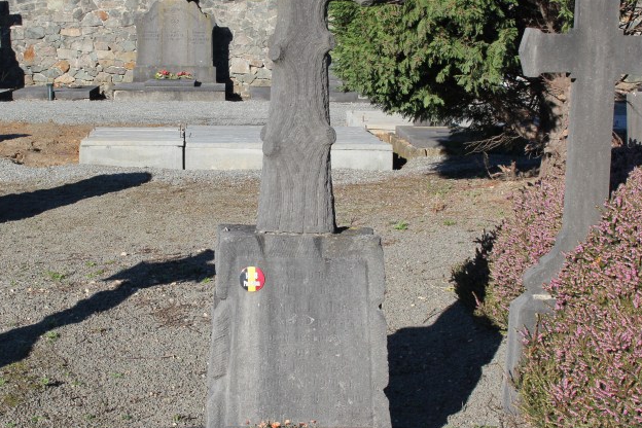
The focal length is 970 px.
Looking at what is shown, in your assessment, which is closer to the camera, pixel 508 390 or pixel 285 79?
pixel 285 79

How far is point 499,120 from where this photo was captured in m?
10.6

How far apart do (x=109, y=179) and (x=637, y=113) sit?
626cm

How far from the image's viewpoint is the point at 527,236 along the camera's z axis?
6.03m

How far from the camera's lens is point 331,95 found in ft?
66.4

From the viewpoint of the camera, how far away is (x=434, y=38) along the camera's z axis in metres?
9.24

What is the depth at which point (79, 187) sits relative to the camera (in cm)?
1149

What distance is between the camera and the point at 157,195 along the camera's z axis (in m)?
11.0

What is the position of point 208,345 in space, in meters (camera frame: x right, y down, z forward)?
(-0.70, 0.81, 6.04)

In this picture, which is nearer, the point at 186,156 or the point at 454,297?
the point at 454,297

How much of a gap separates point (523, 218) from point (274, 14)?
19.8 meters

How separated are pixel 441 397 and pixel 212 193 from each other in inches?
249

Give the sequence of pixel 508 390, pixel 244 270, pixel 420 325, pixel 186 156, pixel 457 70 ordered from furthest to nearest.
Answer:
pixel 186 156
pixel 457 70
pixel 420 325
pixel 508 390
pixel 244 270

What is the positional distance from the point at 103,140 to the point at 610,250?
930 cm

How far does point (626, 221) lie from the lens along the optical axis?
4.99 meters

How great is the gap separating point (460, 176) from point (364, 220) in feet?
9.43

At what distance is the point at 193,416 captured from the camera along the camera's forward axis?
4.89 meters

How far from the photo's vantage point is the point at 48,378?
5.38 m

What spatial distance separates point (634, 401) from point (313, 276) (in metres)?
1.41

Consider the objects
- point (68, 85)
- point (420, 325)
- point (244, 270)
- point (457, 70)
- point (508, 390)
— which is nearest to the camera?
point (244, 270)

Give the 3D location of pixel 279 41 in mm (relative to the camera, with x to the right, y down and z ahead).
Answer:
(-176, -728, 4067)

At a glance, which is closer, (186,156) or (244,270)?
(244,270)

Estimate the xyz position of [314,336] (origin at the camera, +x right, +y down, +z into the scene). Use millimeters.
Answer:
(-29, 522, 4153)
